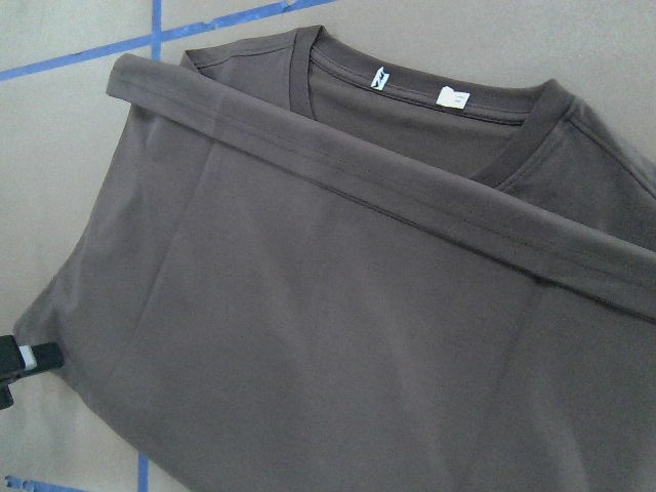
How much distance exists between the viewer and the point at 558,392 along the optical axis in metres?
0.28

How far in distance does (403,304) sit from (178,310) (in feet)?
0.59

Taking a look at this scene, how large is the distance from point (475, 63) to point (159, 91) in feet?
0.84

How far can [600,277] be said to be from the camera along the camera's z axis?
27.9 centimetres

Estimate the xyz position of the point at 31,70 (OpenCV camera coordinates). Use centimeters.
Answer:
(-29.1, -17.0, 46.1)

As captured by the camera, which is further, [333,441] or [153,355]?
[153,355]

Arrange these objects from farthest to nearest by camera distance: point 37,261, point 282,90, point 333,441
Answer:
point 37,261 → point 282,90 → point 333,441

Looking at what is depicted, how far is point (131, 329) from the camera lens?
0.39 m

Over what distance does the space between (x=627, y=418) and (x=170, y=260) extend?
0.33 meters

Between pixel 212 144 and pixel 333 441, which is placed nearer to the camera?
pixel 333 441

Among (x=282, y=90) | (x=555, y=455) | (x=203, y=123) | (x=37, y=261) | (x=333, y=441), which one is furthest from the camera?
(x=37, y=261)

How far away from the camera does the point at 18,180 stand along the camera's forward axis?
45.5 cm

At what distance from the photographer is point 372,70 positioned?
13.32 inches

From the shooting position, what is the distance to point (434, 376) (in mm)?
307

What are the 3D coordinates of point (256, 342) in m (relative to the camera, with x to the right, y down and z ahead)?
(-0.054, 0.073, 0.352)

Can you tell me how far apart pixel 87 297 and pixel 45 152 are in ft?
0.49

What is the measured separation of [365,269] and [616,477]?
190 mm

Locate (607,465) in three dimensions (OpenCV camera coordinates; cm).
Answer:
(15.9, 12.7, 27.0)

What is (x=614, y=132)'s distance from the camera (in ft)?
0.93

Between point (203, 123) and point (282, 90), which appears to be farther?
point (203, 123)

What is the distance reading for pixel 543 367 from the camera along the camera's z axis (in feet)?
0.94

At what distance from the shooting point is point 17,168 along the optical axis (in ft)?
1.50

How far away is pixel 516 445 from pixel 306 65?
0.29 m
